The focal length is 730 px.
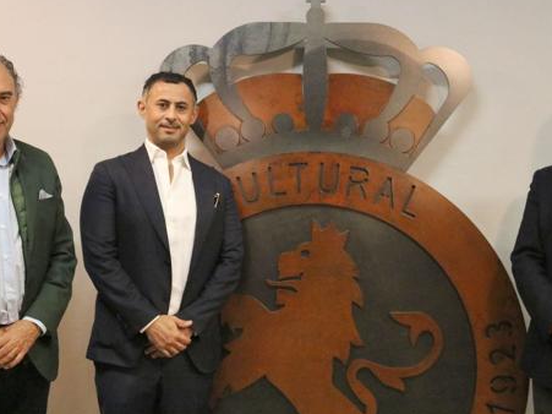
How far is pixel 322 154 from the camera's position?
263 cm

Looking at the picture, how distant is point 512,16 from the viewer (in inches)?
108

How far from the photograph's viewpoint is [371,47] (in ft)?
8.70

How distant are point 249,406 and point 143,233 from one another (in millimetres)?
802

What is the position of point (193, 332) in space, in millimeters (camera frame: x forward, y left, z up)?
(2196, 245, -375)

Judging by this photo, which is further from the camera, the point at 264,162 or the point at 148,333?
the point at 264,162

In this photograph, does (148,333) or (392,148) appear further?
(392,148)

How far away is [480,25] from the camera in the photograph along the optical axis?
108 inches

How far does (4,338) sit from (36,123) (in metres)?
1.07

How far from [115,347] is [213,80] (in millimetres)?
1004

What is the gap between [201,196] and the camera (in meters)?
2.31

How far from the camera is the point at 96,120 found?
2.75 metres

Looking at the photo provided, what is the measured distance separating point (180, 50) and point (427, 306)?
1.27 metres

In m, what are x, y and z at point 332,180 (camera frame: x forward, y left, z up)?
(2.62, -0.20, 0.09)

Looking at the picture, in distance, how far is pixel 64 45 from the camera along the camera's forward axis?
2.74 meters

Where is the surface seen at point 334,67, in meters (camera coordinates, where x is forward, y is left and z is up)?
(2.73, -0.22, 0.52)

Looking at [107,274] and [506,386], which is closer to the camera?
[107,274]

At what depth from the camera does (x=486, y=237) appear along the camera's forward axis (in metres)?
2.78

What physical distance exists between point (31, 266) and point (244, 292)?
0.83 m

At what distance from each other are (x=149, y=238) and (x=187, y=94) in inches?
18.6

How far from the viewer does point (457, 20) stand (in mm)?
2736
